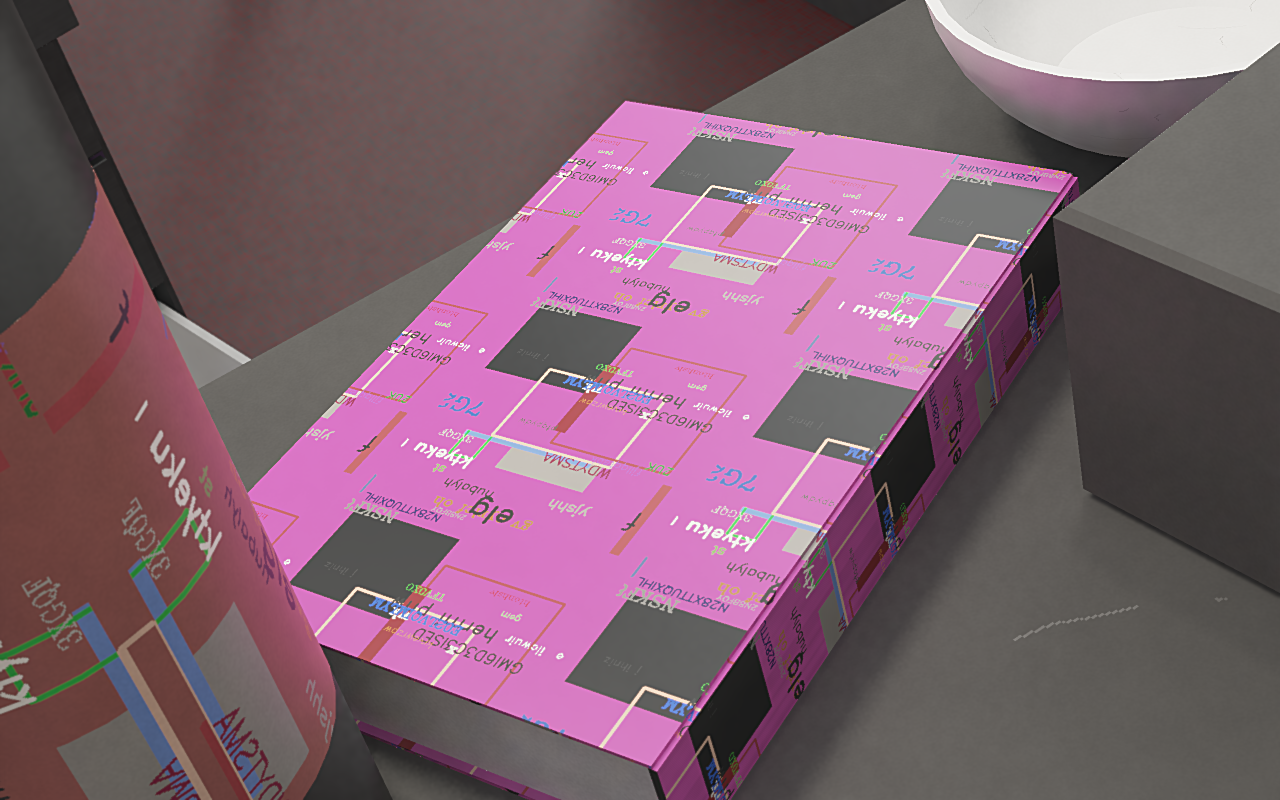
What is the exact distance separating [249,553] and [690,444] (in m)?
0.112

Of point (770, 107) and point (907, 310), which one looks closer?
point (907, 310)

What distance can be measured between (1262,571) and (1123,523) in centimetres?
3.3

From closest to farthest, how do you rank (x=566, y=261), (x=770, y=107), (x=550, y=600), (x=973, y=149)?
(x=550, y=600) < (x=566, y=261) < (x=973, y=149) < (x=770, y=107)

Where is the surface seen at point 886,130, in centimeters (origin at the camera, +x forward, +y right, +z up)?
(53.0, 6.4, 7.0)

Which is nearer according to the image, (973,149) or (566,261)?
(566,261)

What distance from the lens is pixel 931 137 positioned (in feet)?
1.717

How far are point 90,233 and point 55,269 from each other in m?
0.011

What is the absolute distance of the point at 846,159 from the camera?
1.562ft

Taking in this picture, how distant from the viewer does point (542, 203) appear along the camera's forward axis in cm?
49.0

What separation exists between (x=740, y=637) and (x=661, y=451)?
2.21 inches

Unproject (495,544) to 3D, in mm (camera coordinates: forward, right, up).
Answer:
(402, -29, -29)

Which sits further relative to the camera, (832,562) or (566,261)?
(566,261)

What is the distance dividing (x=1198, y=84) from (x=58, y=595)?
0.272 m

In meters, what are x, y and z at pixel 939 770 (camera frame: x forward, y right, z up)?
(0.371, 0.055, -0.068)

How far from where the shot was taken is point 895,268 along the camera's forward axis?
0.441 metres

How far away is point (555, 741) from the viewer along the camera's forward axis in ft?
1.212

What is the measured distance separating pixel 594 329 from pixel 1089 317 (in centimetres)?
11.6

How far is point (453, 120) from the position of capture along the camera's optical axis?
2213 millimetres

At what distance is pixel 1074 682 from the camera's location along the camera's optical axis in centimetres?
37.9

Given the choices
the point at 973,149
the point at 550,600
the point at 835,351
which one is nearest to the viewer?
the point at 550,600

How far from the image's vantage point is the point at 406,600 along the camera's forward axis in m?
0.396

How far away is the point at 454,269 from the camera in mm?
526
